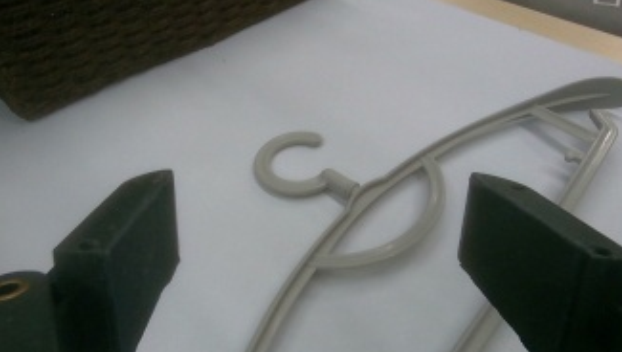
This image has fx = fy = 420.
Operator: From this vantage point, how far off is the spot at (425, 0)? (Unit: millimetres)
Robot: Estimated at 480 millimetres.
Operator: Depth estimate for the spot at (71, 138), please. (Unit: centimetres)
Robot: Close to 31.9 centimetres.
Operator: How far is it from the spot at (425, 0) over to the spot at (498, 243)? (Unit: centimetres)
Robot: Close to 45.3 centimetres.
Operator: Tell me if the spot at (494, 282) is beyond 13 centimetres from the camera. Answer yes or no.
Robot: No.
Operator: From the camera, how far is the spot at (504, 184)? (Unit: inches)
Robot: About 3.8 inches.
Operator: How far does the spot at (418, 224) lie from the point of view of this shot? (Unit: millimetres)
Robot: Around 252 millimetres.
